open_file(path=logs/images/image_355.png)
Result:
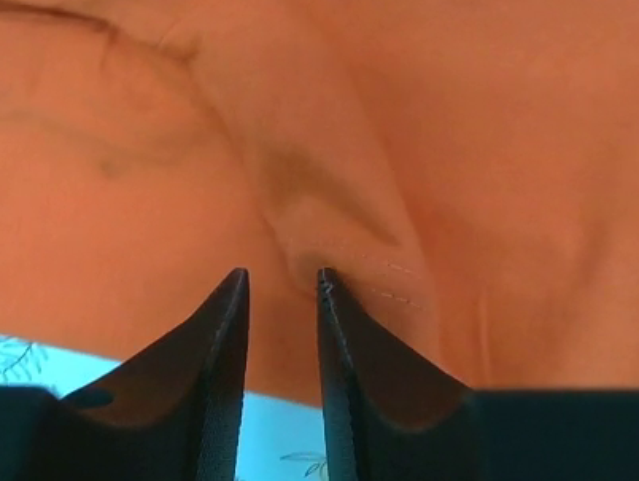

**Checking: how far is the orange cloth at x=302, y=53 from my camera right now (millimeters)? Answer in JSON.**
{"result_mm": 149}

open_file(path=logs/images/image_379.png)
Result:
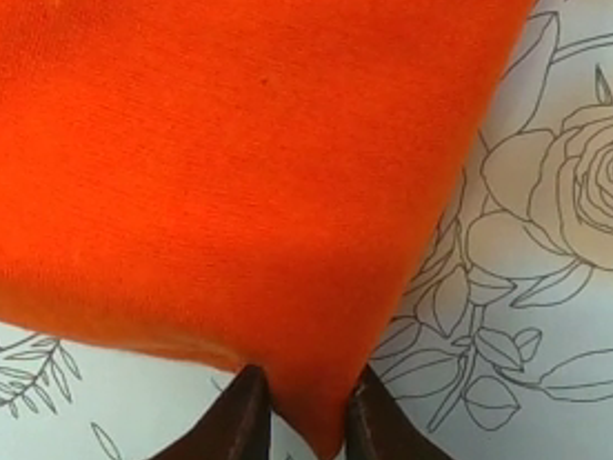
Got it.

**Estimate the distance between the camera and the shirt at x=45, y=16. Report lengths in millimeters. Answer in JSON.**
{"result_mm": 136}

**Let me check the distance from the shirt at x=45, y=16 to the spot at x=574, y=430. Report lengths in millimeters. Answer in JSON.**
{"result_mm": 107}

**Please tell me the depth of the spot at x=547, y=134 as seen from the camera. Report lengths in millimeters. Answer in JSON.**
{"result_mm": 133}

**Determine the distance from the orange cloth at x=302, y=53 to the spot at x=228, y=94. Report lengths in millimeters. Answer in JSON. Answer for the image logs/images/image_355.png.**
{"result_mm": 21}

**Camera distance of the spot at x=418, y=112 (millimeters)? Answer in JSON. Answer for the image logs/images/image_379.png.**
{"result_mm": 132}

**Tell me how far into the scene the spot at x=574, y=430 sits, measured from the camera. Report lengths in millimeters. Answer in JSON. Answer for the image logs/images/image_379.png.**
{"result_mm": 142}

